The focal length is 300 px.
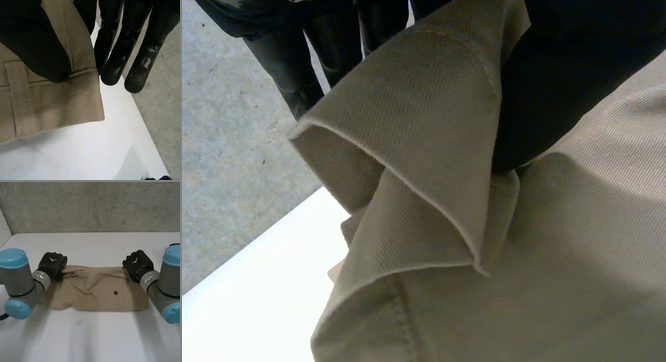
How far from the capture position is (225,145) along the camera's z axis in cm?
50.0

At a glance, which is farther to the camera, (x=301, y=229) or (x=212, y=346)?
(x=301, y=229)

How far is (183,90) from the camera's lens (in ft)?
1.52

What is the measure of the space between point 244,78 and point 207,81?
0.05 meters

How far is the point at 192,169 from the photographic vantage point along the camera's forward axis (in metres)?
0.48

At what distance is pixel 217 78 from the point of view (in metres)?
0.48

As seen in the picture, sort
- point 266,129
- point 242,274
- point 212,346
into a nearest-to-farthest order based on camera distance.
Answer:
point 212,346, point 242,274, point 266,129

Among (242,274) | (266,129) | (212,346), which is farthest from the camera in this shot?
(266,129)

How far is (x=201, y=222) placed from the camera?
1.647 feet

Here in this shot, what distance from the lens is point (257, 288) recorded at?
0.40 metres

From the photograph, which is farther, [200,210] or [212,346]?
[200,210]

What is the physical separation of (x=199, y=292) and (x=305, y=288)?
243mm

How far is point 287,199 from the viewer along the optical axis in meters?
0.56

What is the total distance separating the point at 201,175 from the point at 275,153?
4.73 inches

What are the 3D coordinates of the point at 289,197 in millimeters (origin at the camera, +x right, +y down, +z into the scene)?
(-256, 26, 561)

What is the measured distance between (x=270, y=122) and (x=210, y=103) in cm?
9.2

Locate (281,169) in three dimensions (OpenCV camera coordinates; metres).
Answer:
(-0.265, -0.026, 0.547)

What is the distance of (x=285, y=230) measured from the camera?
49.7 cm

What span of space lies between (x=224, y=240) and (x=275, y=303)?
9.47 inches

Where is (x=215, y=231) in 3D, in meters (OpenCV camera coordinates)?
(-0.365, 0.083, 0.514)

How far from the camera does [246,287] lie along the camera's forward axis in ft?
1.36

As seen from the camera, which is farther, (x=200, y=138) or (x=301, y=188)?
(x=301, y=188)

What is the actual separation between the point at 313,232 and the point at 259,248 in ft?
0.37
